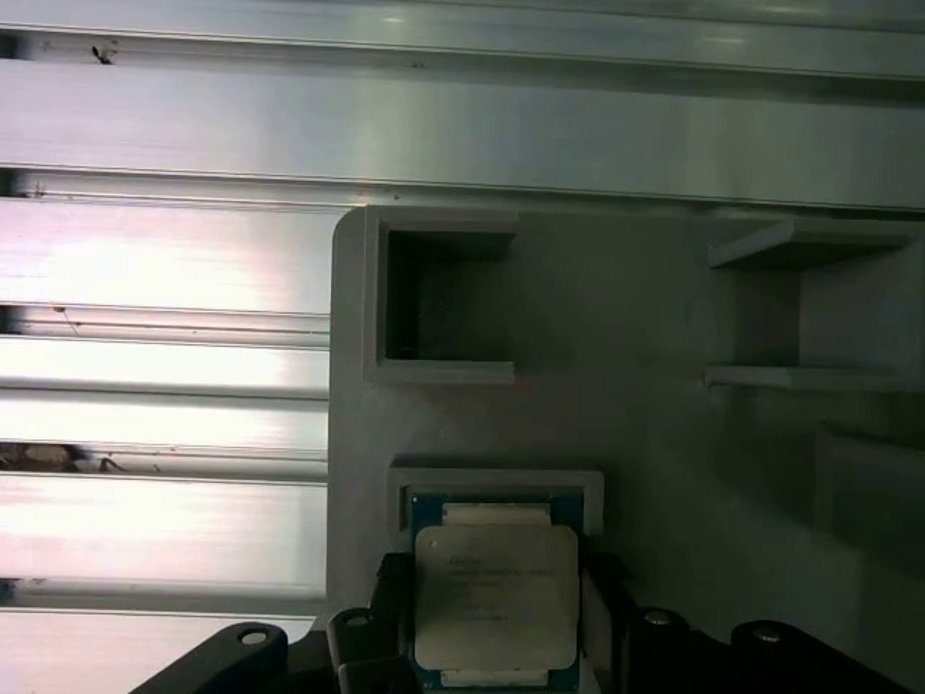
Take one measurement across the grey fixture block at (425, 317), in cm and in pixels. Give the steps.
Real span ≈ 3.8 cm
Edges: (424, 383), (428, 209)
Span in pixels = sqrt((428 - 424)^2 + (383 - 209)^2) = 174 px
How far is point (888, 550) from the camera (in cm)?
14.1
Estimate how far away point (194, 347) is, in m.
0.17
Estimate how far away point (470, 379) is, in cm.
12.4
